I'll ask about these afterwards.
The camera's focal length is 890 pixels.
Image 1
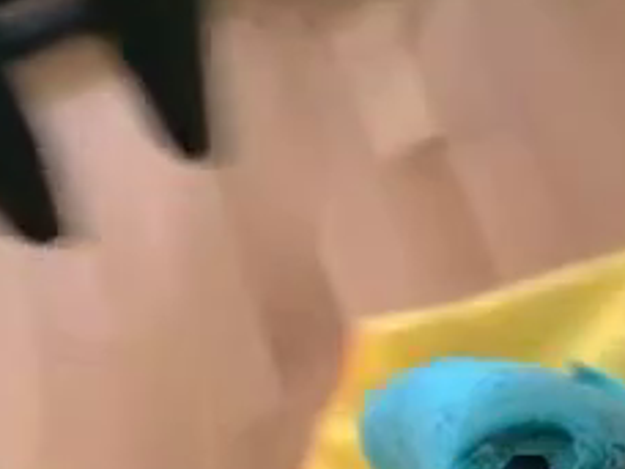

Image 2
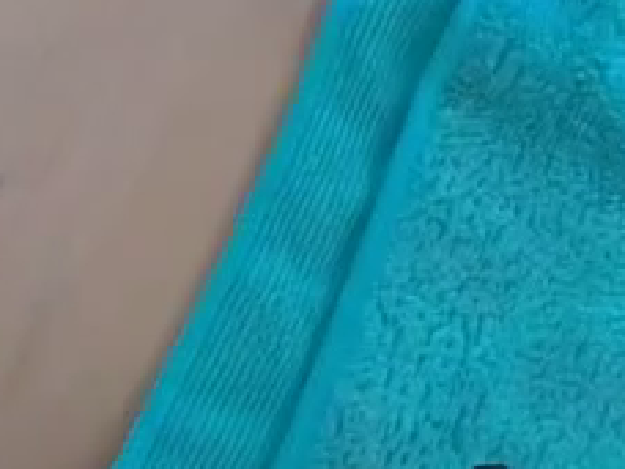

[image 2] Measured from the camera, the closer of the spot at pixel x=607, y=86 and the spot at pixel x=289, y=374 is the spot at pixel x=289, y=374.
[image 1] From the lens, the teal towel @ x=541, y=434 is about 102 mm away.
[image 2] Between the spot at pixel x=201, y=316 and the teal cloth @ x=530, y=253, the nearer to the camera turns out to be the spot at pixel x=201, y=316.
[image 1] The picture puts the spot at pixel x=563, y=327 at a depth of 473 mm.
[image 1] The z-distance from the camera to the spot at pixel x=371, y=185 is 555 mm.
